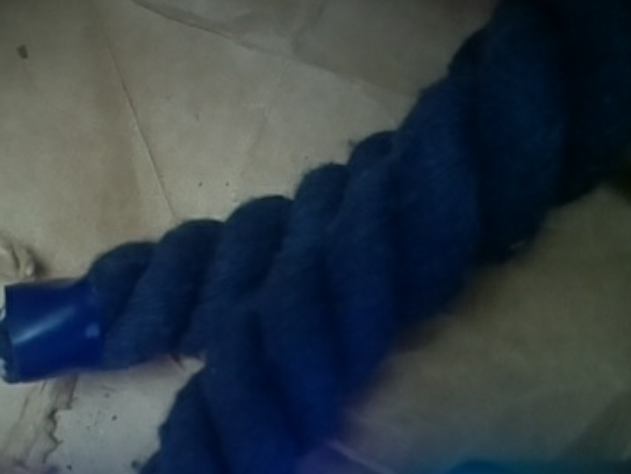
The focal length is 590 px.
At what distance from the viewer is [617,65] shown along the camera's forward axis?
0.197 ft

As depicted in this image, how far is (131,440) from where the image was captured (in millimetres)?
75

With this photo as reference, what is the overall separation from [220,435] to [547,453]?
0.048 m

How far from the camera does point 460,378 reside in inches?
3.34

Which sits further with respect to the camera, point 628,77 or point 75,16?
point 75,16

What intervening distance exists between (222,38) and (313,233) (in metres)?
0.042

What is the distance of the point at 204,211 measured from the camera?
0.085 metres

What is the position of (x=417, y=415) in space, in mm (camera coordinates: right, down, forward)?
(14, 24, 82)

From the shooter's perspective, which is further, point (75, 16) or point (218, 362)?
point (75, 16)

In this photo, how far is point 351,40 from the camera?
0.093 meters

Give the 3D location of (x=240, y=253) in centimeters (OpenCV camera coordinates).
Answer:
(-0.8, 0.2, 6.8)

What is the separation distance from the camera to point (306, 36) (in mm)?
93

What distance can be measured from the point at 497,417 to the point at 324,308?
3.6cm

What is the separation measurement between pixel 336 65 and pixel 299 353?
0.050 meters

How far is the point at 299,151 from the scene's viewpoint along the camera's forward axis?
0.297ft

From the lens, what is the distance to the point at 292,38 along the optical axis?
93mm

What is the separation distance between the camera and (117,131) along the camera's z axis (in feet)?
0.281

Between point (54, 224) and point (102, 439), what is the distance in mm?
31

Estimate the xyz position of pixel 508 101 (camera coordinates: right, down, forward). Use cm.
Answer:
(1.8, -1.3, 6.1)

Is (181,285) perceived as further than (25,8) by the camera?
No
